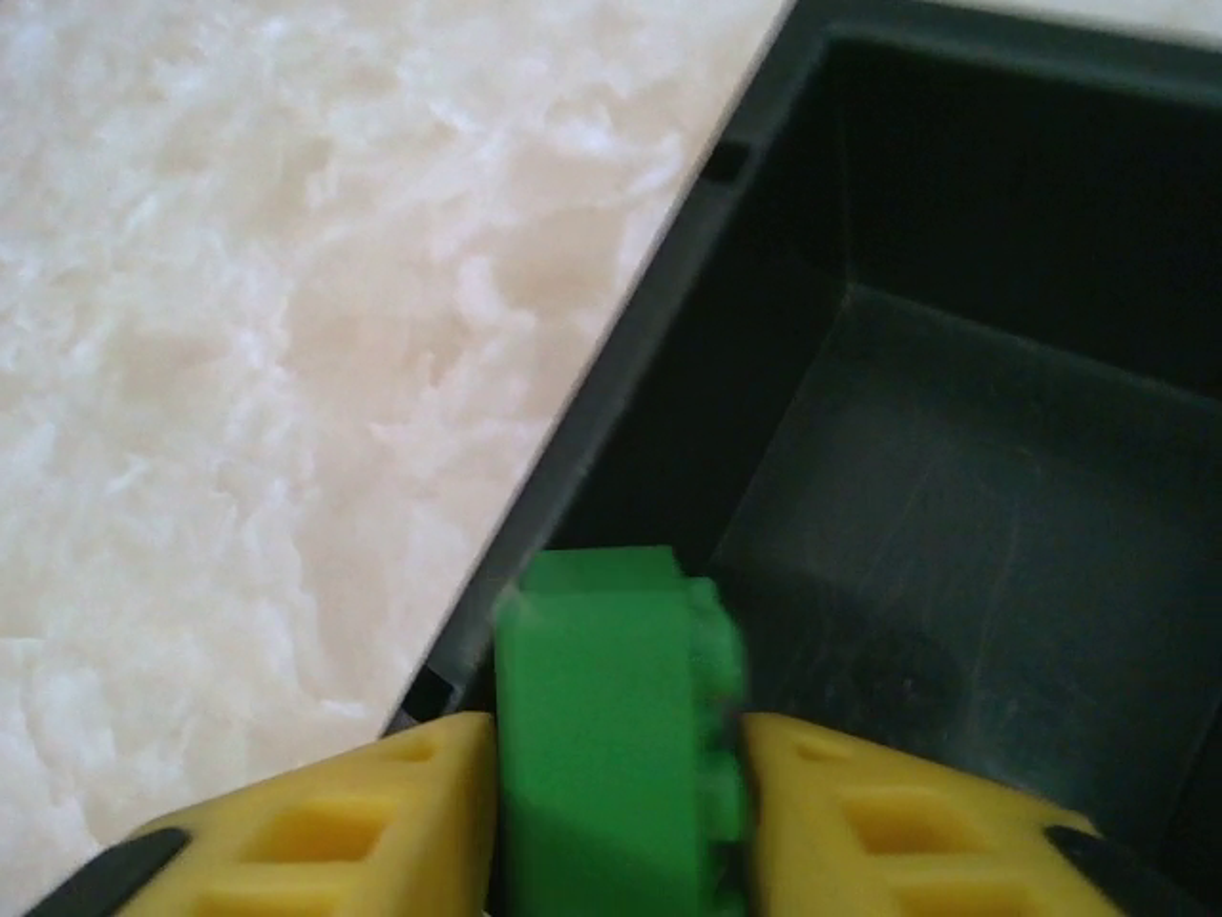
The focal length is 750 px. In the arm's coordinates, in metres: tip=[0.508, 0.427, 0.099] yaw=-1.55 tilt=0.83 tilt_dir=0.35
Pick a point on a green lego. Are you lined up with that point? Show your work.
Green lego: at (602, 707)
Spot straight below the gripper: (616, 750)
Error right in the image ≈ 0.004 m
Error up in the image ≈ 0.005 m
Image right, in the arm's axes = (cos(yaw), sin(yaw)) = (cos(-1.55), sin(-1.55)) = (0.021, -1.000)
Image up, in the arm's axes = (-sin(yaw), cos(yaw)) = (1.000, 0.021)
Move = error right * image right + error up * image up = 0.004 * (0.021, -1.000) + 0.005 * (1.000, 0.021) = (0.005, -0.004) m
Goal = tip + move = (0.508, 0.427) + (0.005, -0.004) = (0.513, 0.423) m
Distance to move = sqrt(0.005^2 + (-0.004)^2) = 0.006 m
Lined up (within 0.02 m)? 0.006 < 0.02, so yes
